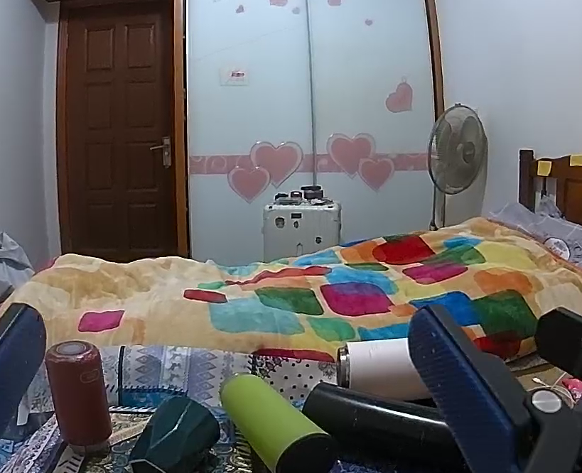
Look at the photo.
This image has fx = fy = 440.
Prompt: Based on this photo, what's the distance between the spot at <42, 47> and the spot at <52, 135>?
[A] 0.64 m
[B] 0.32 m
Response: [A] 0.64 m

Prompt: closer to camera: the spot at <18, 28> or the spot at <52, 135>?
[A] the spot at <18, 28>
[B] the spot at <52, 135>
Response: [A] the spot at <18, 28>

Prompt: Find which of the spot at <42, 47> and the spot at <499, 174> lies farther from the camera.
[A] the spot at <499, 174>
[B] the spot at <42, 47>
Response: [B] the spot at <42, 47>

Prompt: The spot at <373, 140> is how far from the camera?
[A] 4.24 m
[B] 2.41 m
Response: [B] 2.41 m

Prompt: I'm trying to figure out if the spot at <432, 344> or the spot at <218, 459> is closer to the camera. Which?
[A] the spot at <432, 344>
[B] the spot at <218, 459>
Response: [A] the spot at <432, 344>

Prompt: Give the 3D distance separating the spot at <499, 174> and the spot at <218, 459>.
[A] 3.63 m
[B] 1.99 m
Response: [B] 1.99 m

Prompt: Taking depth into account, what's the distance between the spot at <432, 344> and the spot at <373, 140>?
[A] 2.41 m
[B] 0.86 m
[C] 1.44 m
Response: [A] 2.41 m

